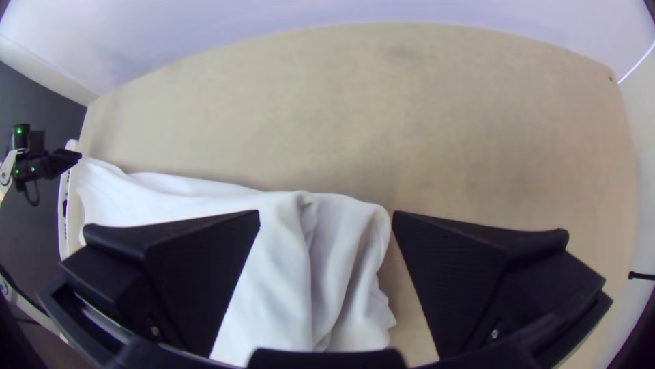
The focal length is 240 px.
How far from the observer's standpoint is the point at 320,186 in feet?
0.567

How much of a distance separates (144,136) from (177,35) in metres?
0.260

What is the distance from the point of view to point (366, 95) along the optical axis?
0.591 feet

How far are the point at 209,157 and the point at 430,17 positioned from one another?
0.350 m

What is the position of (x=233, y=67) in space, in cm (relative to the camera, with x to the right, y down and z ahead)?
(-10.4, -9.9, 23.2)

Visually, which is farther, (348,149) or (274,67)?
(274,67)

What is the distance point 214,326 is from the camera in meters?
0.062

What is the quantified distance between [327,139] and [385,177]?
0.173 ft

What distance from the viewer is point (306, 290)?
0.390ft

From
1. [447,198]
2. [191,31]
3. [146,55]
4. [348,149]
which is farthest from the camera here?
[146,55]

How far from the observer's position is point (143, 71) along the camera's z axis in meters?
0.500

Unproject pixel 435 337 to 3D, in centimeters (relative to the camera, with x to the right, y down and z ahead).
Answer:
(4.2, 7.0, 6.4)

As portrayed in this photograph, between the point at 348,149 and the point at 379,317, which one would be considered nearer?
the point at 379,317

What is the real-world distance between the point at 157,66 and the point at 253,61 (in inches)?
19.01

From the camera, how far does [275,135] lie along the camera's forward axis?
194 millimetres

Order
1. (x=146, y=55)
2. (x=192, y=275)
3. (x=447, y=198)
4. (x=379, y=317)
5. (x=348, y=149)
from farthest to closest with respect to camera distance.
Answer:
(x=146, y=55)
(x=348, y=149)
(x=447, y=198)
(x=379, y=317)
(x=192, y=275)

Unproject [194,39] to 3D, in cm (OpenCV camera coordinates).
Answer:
(-27.8, -24.5, 38.7)

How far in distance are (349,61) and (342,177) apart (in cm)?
10.1

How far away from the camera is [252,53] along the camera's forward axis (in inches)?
9.02

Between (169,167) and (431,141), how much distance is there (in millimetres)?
268

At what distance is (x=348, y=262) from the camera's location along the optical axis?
12.1 centimetres

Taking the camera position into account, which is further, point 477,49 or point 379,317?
point 477,49

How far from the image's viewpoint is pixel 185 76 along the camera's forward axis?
258mm
